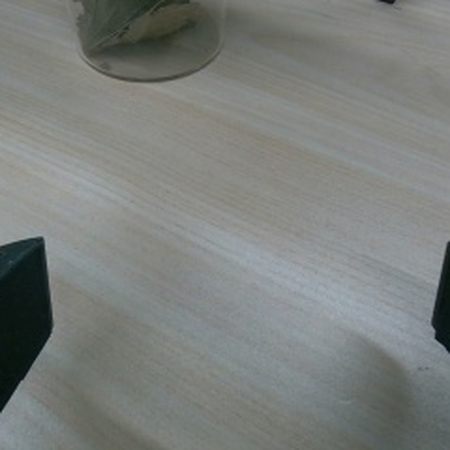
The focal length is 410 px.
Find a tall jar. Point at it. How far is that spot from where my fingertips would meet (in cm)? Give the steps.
Where the fingertips would meet: at (236, 248), depth: about 11.2 cm
Tall jar: at (150, 40), depth: about 15.4 cm
Forward = object depth - fingertip depth = 15.4 - 11.2 = 4.2 cm
Right of the fingertips: about -2.9 cm
Down from the fingertips: about -7.6 cm
Straight-line distance = sqrt(forward^2 + right^2 + down^2) = sqrt(4.2^2 + (-2.9)^2 + (-7.6)^2) = 9.2 cm
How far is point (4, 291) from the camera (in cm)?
6.8
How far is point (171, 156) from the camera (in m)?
0.143
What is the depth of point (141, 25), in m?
0.149
